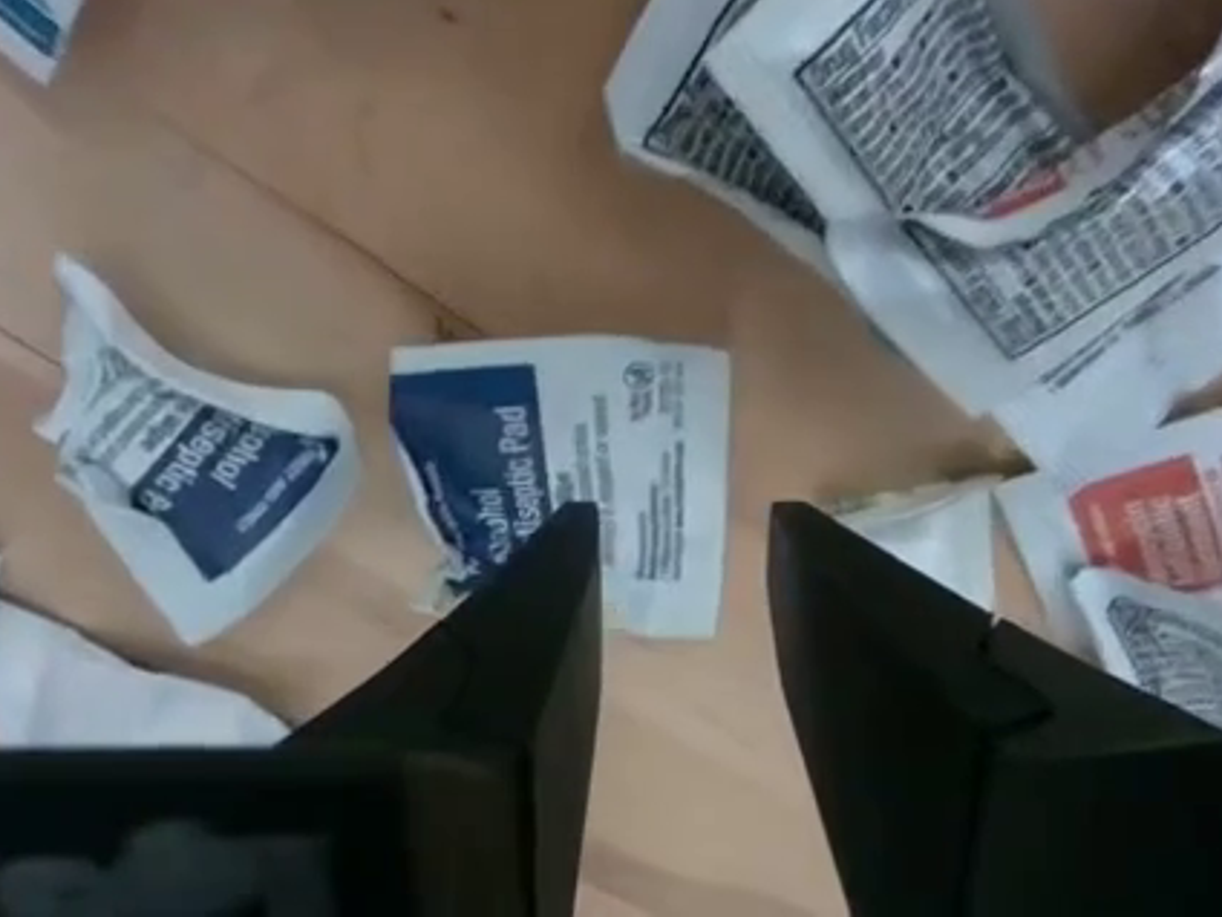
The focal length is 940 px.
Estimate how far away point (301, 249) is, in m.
0.113
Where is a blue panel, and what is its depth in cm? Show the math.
Pixel: (471, 439)
Opposite edges: (422, 483), (544, 464)
Apparent size = sqrt((544 - 422)^2 + (483 - 464)^2) = 123 px
Physical size: about 1.6 cm
Depth = focal length * physical size / apparent size = 940 * 1.6 / 123 = 12.2 cm
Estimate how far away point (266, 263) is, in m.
0.115
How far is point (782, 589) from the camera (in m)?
0.101
